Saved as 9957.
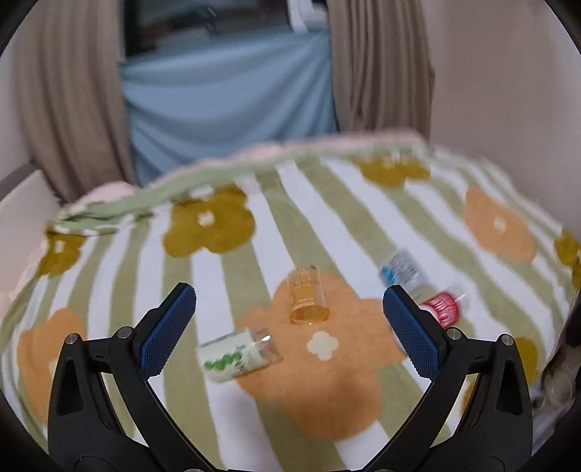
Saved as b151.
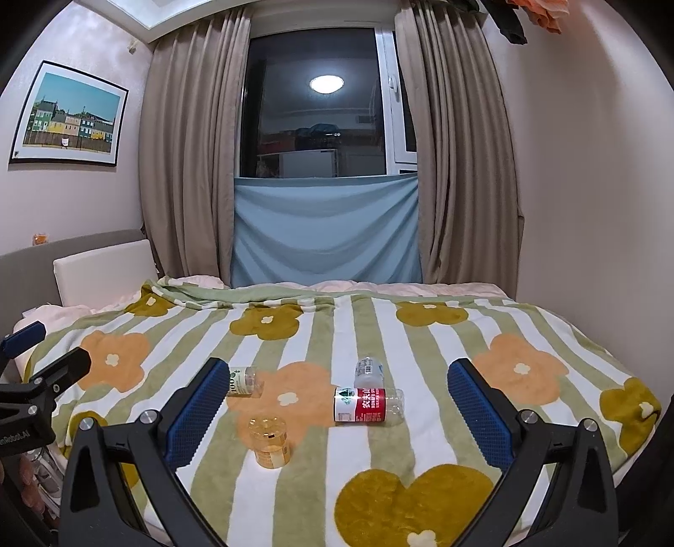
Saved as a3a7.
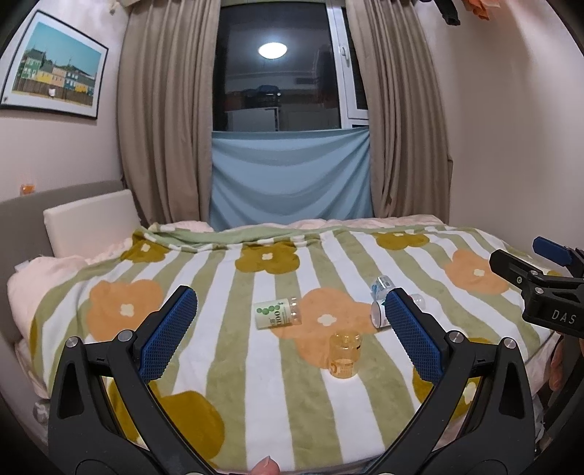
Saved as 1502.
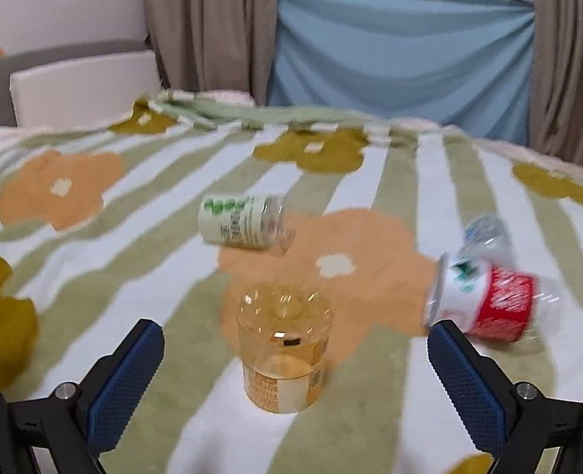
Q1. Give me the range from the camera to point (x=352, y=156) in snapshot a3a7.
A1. about 138.7 cm

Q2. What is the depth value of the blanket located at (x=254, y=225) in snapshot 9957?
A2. about 51.2 cm

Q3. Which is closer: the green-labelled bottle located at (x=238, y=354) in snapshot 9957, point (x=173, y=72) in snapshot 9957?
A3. the green-labelled bottle located at (x=238, y=354) in snapshot 9957

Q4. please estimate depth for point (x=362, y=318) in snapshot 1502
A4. about 26.6 cm

